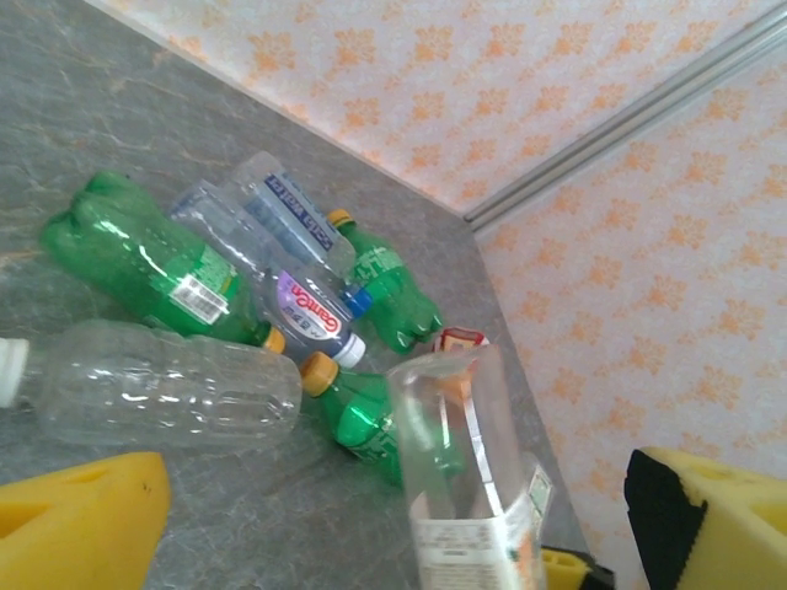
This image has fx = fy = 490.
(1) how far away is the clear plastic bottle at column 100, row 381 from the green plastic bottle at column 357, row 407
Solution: 17.9 cm
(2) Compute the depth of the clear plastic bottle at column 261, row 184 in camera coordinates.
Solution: 37.9 cm
